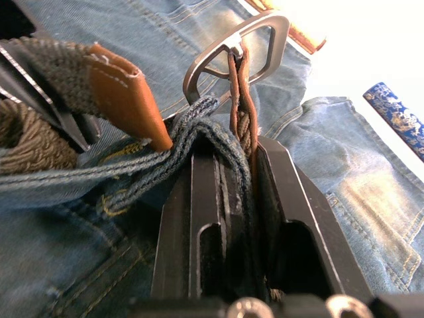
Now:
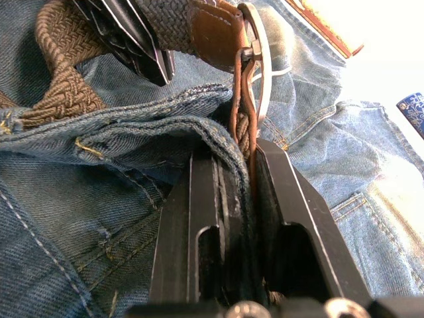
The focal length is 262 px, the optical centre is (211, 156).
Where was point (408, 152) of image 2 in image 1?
[377, 142]
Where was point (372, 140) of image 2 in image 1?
[341, 135]
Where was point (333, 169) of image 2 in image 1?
hidden
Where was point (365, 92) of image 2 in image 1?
[331, 87]
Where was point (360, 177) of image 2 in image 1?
[329, 178]
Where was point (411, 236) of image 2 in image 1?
[383, 230]
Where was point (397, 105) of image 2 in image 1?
[364, 95]
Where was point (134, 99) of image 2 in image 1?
hidden
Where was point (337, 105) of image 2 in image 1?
[303, 105]
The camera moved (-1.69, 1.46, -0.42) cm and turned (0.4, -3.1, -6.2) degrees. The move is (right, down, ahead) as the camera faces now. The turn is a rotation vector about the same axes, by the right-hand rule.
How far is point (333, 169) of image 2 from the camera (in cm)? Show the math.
Match in image 1: hidden, so can't triangulate
Depth ≈ 22.3 cm
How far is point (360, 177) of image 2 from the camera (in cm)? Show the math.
Match in image 1: (329, 178)
Lens distortion: small
Without the rotation = (329, 178) rotated by (-0.4, 3.1, 6.2) degrees = (343, 194)
Parallax in x = 343 − 360 = -17 px
Pixels from centre = 343 − 211 = 132 px
Depth = (focal length × move right − pixels from centre × move ahead) ÷ parallax = (262 × (-1.69) − 132 × (-0.42)) ÷ (-17) = (-442.78 − (-55.44)) ÷ (-17) = -387.34 ÷ (-17) = 22.8 cm
